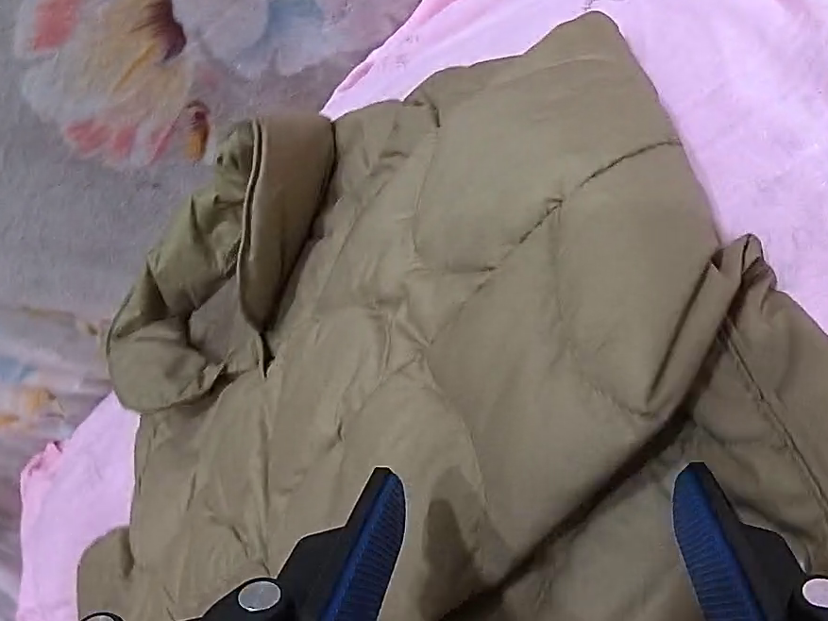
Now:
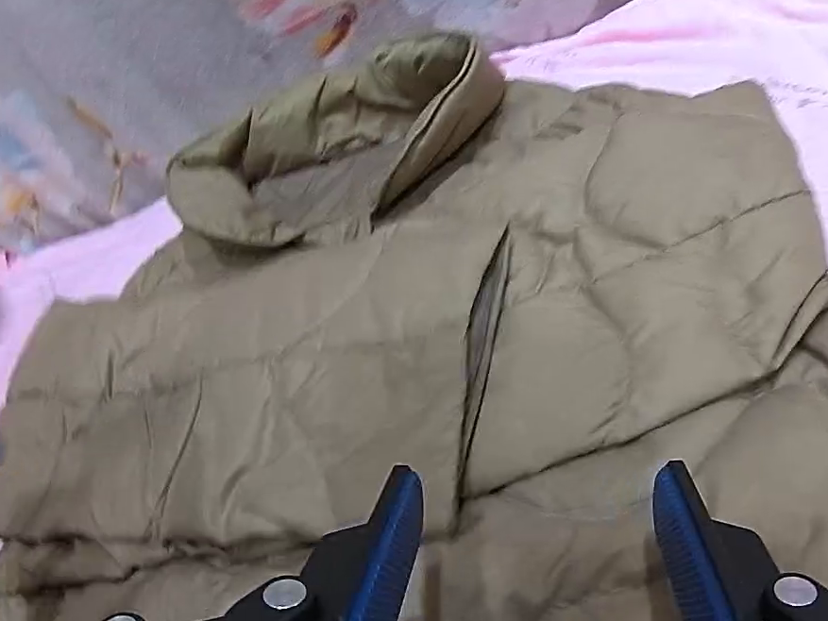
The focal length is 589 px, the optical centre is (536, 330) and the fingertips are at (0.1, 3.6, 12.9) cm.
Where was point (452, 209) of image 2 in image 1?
[314, 299]
